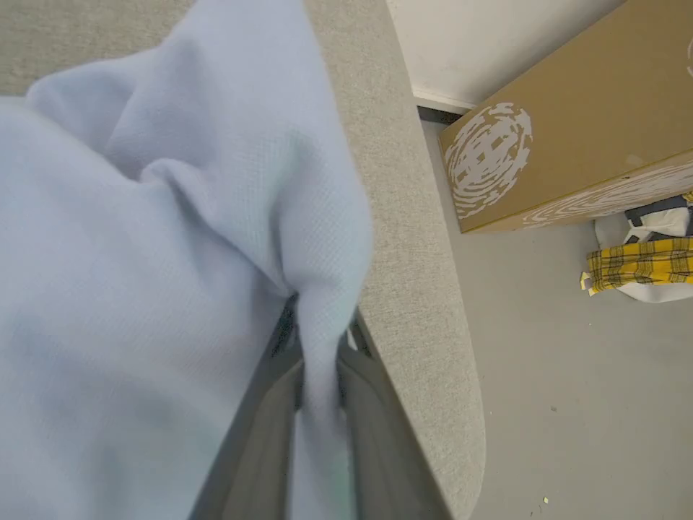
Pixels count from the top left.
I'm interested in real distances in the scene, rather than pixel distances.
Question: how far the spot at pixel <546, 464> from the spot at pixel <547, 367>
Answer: Close to 8.1 inches.

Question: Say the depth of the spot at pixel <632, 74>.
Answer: The spot at pixel <632, 74> sits about 20.4 inches away.

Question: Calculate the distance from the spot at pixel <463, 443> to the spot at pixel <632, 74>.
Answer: 23.0 inches

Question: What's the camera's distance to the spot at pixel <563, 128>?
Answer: Approximately 24.0 inches.

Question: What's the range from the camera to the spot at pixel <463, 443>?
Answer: It's roughly 9.3 inches from the lens.

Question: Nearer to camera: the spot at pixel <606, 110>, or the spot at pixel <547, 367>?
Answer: Closer: the spot at pixel <606, 110>

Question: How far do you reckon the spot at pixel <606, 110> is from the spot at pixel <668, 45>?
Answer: Approximately 4.1 inches.

